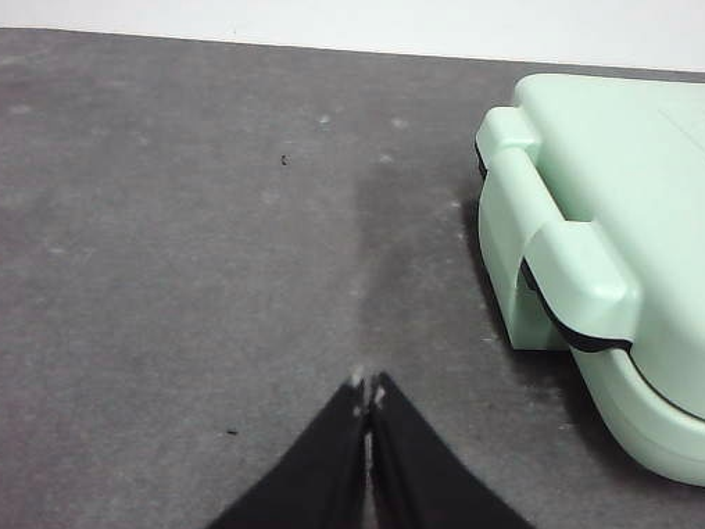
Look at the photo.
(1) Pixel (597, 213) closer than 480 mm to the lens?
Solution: yes
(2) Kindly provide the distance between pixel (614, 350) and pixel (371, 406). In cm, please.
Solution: 15.0
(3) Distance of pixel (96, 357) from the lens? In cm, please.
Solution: 28.5
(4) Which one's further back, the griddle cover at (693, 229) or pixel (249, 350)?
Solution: pixel (249, 350)
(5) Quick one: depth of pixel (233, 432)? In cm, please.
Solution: 25.7
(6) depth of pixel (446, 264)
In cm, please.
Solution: 36.1
